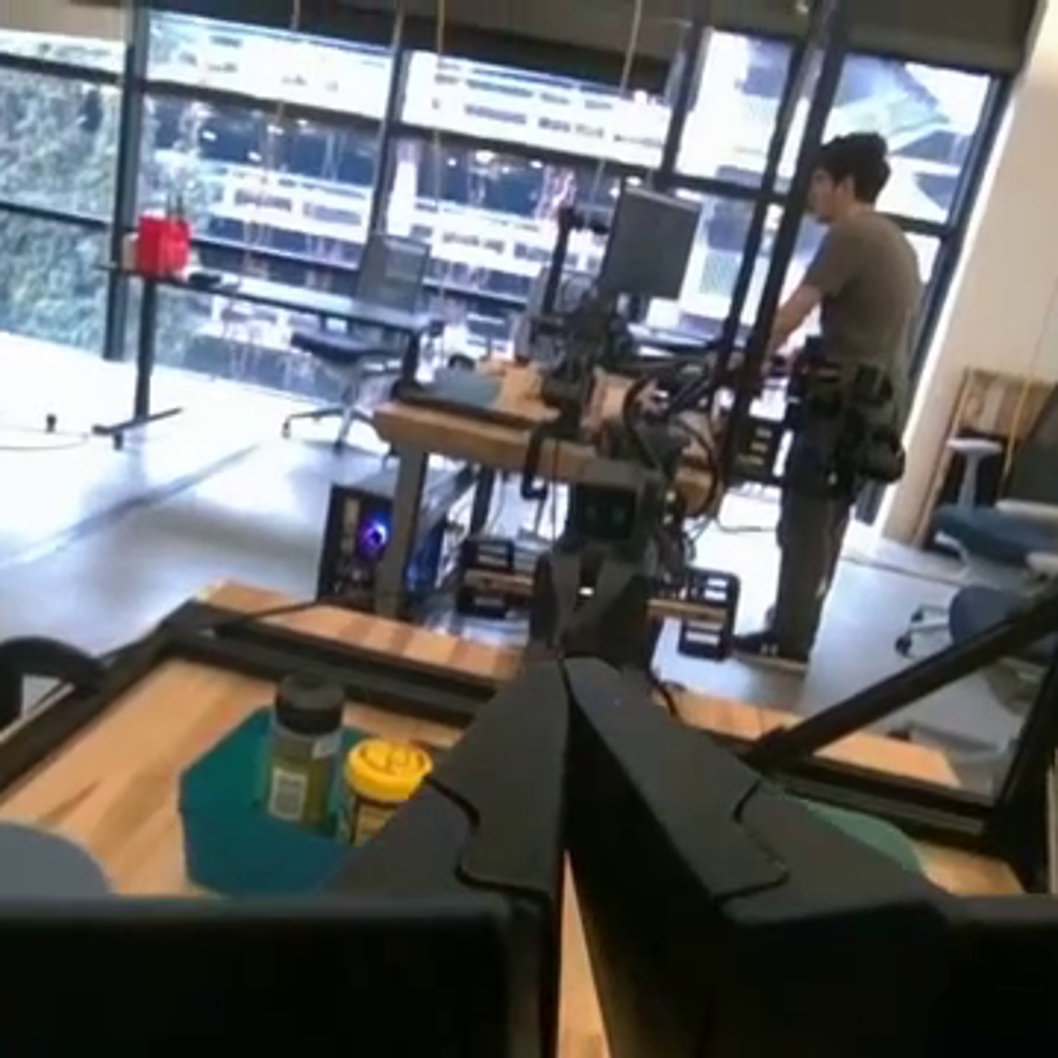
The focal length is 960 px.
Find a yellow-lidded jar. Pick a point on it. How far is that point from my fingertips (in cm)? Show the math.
Where the fingertips would meet: pixel (573, 705), depth ≈ 11.0 cm
Yellow-lidded jar: pixel (392, 765), depth ≈ 53.3 cm
Forward = object depth − fingertip depth = 53.3 − 11.0 = 42.3 cm
Right of the fingertips ≈ -6.2 cm
Down from the fingertips ≈ 10.8 cm
Straight-line distance = √(forward² + right² + down²) = √(42.3² + (-6.2)² + 10.8²) = 44.1 cm
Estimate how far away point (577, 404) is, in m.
2.12
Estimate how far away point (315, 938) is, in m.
0.04
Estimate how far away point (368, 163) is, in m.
4.35
